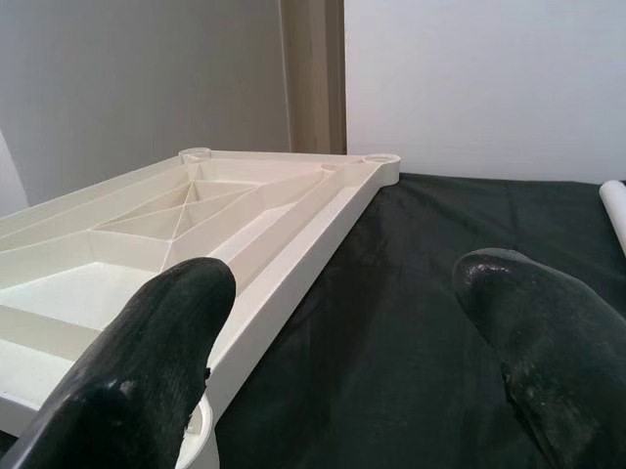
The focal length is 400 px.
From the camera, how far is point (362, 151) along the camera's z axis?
634mm

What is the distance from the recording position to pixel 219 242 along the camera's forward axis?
1.245ft

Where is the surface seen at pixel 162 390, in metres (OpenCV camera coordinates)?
(-0.025, 0.027, 0.065)

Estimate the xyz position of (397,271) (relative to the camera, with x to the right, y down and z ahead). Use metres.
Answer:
(0.073, 0.037, 0.339)

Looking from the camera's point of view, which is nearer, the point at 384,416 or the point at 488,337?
the point at 488,337

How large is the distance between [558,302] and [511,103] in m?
0.551

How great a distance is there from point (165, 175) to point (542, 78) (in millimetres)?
506

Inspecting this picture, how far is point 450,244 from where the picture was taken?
0.390 metres

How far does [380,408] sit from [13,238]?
0.341 meters

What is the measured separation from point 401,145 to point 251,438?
1.661 ft

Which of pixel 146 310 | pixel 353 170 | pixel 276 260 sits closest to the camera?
pixel 146 310

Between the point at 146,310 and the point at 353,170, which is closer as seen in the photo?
the point at 146,310

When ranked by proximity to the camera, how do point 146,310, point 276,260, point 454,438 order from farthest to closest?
point 276,260, point 454,438, point 146,310

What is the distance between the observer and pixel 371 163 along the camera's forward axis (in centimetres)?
49.6

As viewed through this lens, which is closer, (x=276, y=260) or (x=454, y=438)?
(x=454, y=438)

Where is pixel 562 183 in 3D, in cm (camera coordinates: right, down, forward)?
(32.6, -5.8, 50.9)

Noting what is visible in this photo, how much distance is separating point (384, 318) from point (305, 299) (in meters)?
0.060

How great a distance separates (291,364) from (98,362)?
182 mm

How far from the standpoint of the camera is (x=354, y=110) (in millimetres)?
622

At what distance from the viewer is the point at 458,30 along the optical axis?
0.533 metres

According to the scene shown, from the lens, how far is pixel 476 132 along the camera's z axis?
56.0 cm

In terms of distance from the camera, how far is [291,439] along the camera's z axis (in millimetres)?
184

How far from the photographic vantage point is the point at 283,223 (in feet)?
1.129
